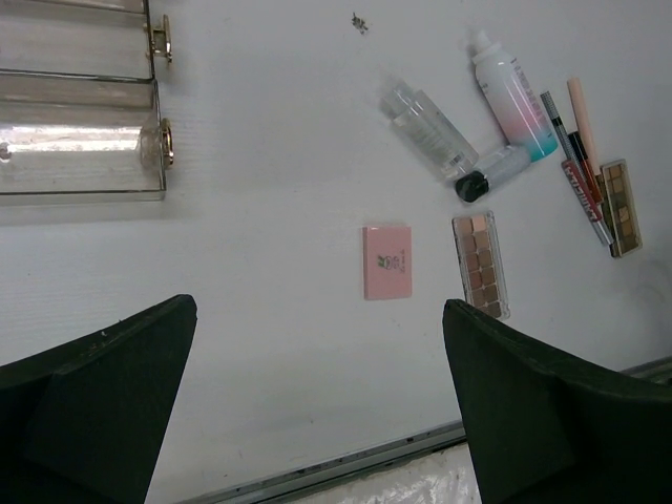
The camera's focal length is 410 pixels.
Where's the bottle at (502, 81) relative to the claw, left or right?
right
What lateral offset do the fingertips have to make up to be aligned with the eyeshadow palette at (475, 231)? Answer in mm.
167 right
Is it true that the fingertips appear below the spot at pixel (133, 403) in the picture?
no
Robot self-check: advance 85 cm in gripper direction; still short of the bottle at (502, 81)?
no
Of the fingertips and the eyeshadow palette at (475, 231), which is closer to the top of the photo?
the eyeshadow palette at (475, 231)
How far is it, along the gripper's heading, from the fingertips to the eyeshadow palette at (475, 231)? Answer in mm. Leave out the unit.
239
